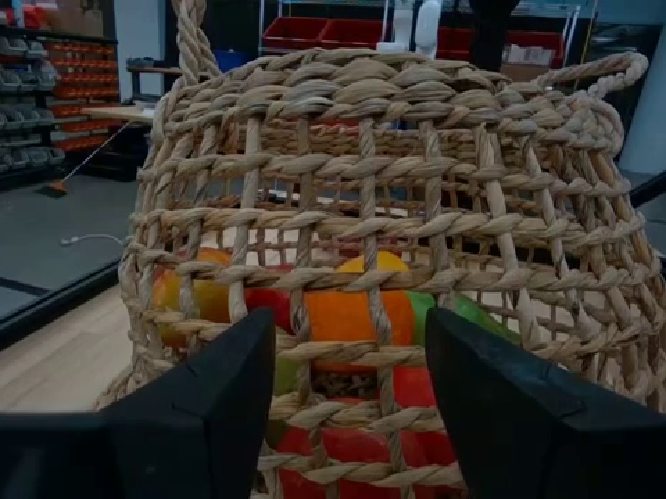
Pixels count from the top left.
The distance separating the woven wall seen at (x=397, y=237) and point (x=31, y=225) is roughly 11.5 ft.
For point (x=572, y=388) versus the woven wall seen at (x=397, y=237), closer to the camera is point (x=572, y=388).
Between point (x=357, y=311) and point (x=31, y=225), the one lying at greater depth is point (x=31, y=225).
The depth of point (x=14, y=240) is 8.9 ft.
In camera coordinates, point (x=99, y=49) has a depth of 14.8 ft.
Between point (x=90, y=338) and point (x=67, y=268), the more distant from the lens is point (x=67, y=268).
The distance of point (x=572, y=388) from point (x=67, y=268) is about 9.2 ft.
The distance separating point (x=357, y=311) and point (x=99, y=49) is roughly 17.7 ft.
